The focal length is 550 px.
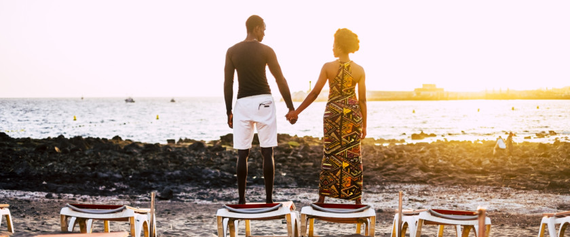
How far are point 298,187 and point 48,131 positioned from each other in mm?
39030

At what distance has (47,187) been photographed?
12.2m

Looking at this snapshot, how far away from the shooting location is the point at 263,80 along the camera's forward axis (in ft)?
20.2

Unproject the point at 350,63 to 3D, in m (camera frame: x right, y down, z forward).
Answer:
(0.76, -0.64, 6.39)

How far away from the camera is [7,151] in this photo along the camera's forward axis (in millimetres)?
17375

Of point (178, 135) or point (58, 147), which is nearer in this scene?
point (58, 147)

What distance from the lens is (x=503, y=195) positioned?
11.5 metres

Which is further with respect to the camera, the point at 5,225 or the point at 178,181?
the point at 178,181

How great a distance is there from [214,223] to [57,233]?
12.1 feet

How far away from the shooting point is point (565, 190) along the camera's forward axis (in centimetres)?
1192

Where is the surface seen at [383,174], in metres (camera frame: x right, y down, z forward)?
(2.63, 1.50, 14.73)

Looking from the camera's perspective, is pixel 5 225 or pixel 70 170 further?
pixel 70 170

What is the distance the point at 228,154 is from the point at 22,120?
5294cm

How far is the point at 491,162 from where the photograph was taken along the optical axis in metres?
16.1

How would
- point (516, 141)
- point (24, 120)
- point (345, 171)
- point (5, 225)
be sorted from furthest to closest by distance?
1. point (24, 120)
2. point (516, 141)
3. point (5, 225)
4. point (345, 171)

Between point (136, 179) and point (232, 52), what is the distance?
8.15 meters

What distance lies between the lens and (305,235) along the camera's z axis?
16.4 ft

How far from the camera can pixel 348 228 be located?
7926 mm

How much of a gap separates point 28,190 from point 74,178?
1.37m

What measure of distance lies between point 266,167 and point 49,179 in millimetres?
8967

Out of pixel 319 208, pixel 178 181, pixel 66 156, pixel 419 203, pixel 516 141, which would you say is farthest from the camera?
pixel 516 141

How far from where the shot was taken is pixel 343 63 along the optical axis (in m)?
6.39

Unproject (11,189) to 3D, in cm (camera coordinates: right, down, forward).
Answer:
(-597, 155, 1202)
